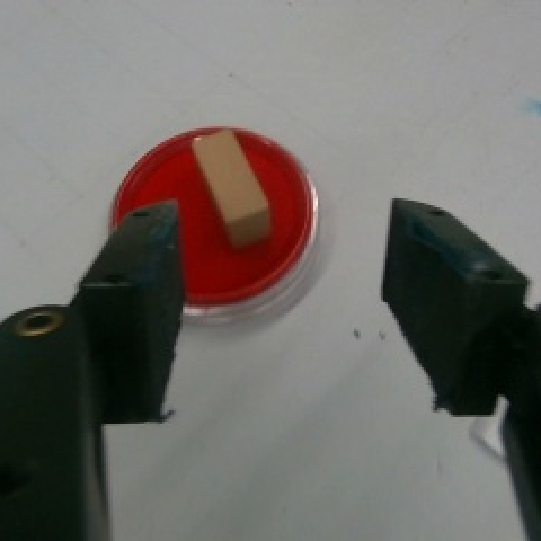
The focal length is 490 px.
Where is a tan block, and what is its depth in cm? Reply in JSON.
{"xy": [233, 185], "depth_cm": 16.1}
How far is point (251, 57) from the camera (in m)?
0.232
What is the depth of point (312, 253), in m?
0.191
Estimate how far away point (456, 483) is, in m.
0.156
